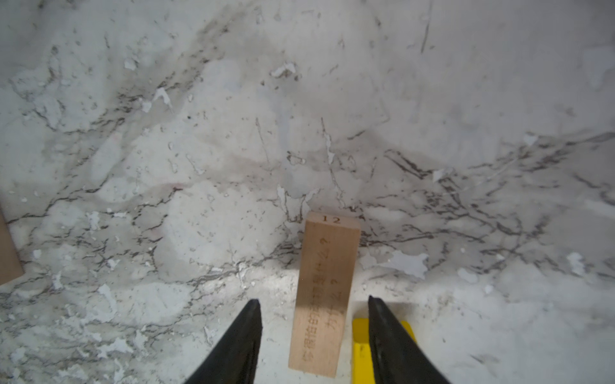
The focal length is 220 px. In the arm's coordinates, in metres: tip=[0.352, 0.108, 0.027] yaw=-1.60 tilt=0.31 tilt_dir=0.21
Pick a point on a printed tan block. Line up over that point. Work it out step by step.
Printed tan block: at (324, 292)
Going straight down, the gripper lands at: (311, 303)
Offset right in the picture ≈ 0.006 m
Offset up in the picture ≈ 0.005 m
Picture right, in the arm's axes = (cos(yaw), sin(yaw)) = (cos(-1.60), sin(-1.60)) = (-0.029, -1.000)
Picture up, in the arm's axes = (-sin(yaw), cos(yaw)) = (1.000, -0.029)
Move = offset right × picture right + offset up × picture up = 0.006 × (-0.029, -1.000) + 0.005 × (1.000, -0.029) = (0.005, -0.006) m
New position = tip + move = (0.352, 0.108) + (0.005, -0.006) = (0.357, 0.102) m
Distance to move = √(0.005² + (-0.006)²) = 0.008 m
Lined up already (within 0.02 m)? 0.008 < 0.02, so yes
